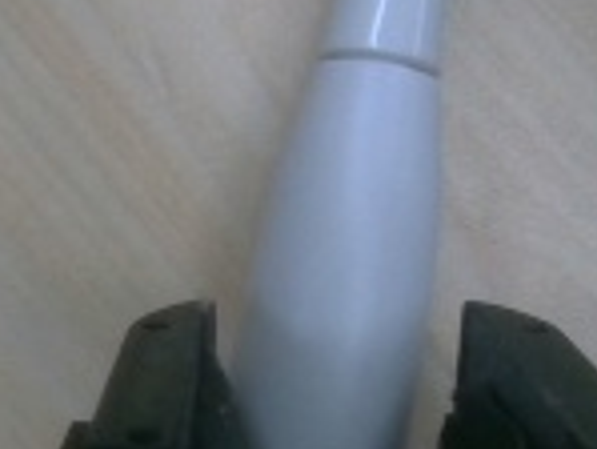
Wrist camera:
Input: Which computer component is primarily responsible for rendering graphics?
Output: The graphics processing unit (GPU).
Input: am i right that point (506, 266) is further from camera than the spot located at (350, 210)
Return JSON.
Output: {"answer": true}
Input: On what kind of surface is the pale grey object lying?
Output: The pale grey object is lying on a light surface with a wood-like grain.
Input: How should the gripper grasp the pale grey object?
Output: Gently, from both sides.
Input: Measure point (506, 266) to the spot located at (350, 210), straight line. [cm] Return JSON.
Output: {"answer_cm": 4.2}
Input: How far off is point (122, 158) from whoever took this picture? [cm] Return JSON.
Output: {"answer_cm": 12.7}
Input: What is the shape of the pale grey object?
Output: It is elongated and rounded, tapering towards one end.
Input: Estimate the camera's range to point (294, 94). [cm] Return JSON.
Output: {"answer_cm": 12.9}
